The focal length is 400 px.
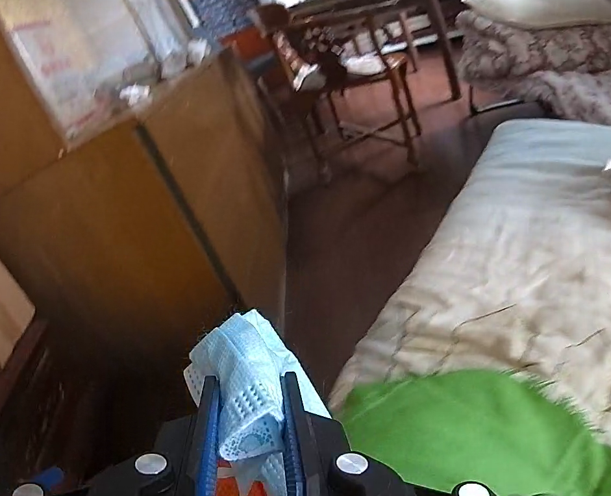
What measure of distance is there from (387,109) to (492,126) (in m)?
0.720

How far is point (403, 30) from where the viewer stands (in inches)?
103.61

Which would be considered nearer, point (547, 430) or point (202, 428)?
point (202, 428)

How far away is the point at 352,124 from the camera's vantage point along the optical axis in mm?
2222

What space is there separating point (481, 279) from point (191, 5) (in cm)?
377.8

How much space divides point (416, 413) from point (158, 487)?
0.157 meters

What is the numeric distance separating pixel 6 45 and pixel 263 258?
78.1cm

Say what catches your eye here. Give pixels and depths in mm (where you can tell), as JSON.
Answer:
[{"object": "pleated blue face mask", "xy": [249, 384]}, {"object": "bright green fleece blanket", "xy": [476, 456], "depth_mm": 160}]

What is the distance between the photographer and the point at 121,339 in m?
0.829

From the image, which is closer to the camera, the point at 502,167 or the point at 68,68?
the point at 502,167

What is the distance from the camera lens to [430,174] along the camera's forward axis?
1522 mm

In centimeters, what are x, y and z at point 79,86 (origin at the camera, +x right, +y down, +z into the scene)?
(-43.3, -33.6, 65.7)

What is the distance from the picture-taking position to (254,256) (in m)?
0.964

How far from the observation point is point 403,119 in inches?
57.88

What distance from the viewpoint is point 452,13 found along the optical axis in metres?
2.965

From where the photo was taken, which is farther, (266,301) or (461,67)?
(461,67)

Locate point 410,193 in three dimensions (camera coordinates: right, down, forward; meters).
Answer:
(0.392, -0.205, 1.455)

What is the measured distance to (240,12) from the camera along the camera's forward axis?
10.512ft
